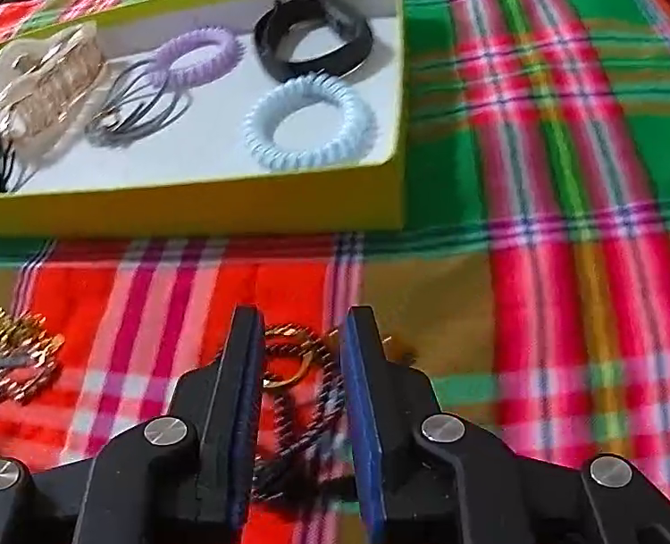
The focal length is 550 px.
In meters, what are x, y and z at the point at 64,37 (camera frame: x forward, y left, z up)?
(0.280, 0.163, 0.137)

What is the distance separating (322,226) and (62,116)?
178 mm

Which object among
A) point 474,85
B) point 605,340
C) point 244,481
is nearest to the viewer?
point 244,481

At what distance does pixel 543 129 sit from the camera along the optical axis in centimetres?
20.1

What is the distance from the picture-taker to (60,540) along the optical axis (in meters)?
0.067

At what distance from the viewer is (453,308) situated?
171mm

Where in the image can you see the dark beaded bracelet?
(303,392)

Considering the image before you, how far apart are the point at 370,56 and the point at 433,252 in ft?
0.386

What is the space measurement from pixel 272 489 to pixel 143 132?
0.182 metres

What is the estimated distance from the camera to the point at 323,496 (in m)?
0.146

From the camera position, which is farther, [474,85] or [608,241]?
[474,85]

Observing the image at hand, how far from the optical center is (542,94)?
21.0 centimetres

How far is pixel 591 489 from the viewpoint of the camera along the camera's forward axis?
0.226 feet

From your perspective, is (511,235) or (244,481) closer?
(244,481)

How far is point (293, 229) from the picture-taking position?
196 millimetres

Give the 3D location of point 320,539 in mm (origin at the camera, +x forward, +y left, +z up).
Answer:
(139, 3, -74)

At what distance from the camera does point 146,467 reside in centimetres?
7.1

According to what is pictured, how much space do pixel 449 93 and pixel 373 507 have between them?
0.636 ft
